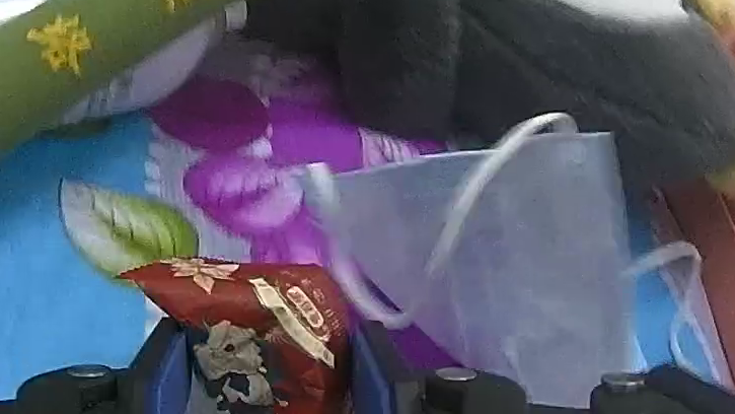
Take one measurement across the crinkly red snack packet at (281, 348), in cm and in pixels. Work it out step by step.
Physical span ≈ 3.4 cm
Opposite edges: (212, 397), (346, 304)
Span in the image = √((346 - 212)² + (397 - 304)²) = 163 px
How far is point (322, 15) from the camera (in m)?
0.290
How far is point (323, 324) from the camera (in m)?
0.149
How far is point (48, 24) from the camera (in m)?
0.197
